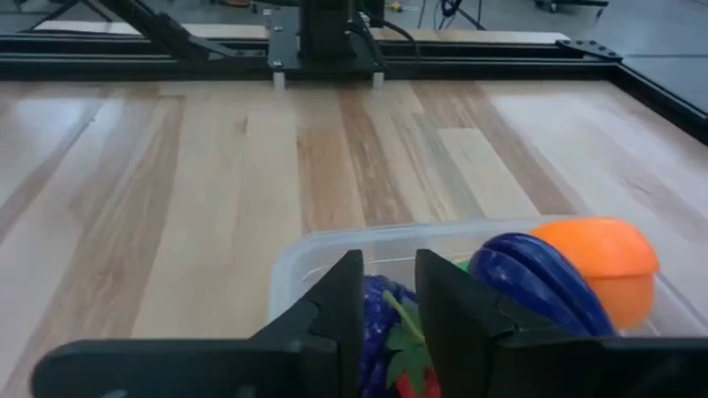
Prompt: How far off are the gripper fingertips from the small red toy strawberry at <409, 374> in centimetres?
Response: roughly 4.7 centimeters

